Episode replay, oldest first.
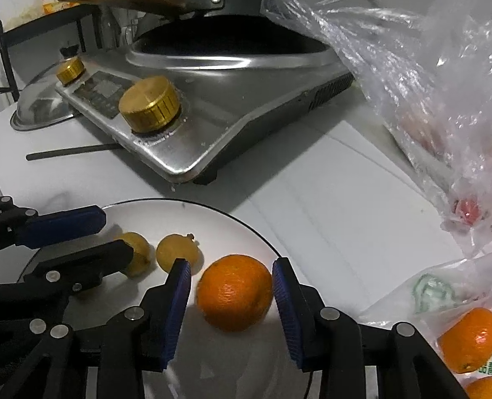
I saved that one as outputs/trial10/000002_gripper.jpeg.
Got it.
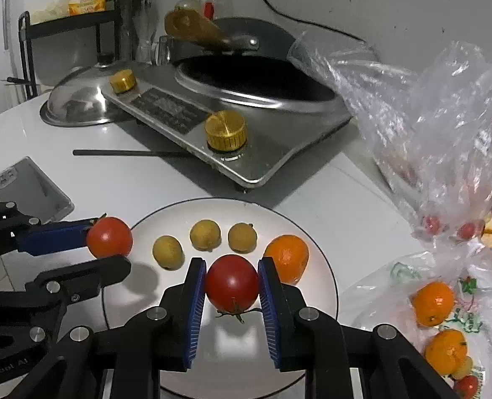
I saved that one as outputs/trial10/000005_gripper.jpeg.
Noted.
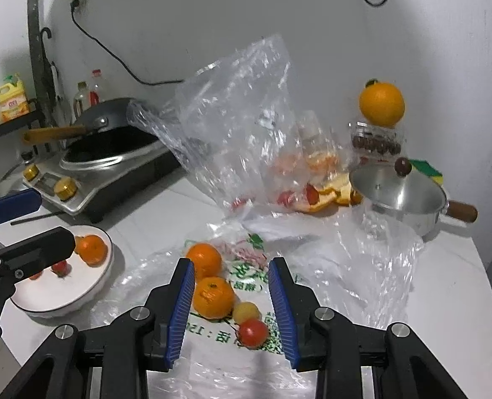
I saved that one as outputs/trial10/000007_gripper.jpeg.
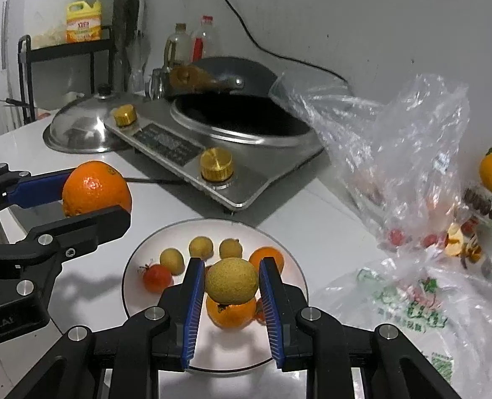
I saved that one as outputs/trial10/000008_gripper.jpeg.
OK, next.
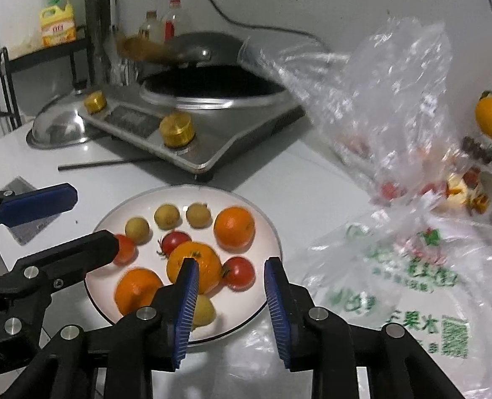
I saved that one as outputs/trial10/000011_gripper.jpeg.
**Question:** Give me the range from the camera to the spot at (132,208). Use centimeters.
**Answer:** 25.5 cm

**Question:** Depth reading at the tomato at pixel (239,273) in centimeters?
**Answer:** 20.4 cm

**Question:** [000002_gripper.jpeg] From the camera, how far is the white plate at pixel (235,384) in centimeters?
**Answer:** 10.9 cm

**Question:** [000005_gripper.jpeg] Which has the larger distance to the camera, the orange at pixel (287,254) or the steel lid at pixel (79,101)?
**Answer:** the steel lid

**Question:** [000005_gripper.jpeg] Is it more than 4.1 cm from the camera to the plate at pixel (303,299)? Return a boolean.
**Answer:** true

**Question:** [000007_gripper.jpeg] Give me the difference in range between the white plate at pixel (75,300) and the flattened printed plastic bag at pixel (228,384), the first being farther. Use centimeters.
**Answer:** 3.8 cm

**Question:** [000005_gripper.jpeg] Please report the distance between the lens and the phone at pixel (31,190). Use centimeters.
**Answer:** 23.8 cm

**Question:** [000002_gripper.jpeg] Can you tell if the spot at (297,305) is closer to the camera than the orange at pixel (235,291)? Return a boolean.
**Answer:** true

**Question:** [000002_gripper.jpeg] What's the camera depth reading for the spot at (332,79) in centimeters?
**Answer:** 22.4 cm

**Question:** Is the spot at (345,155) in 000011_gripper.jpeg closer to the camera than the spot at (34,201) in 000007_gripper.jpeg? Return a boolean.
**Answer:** false

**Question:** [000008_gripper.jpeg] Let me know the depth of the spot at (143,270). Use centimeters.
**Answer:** 23.2 cm

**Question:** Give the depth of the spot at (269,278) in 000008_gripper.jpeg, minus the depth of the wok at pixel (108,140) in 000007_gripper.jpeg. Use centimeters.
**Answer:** -38.8 cm

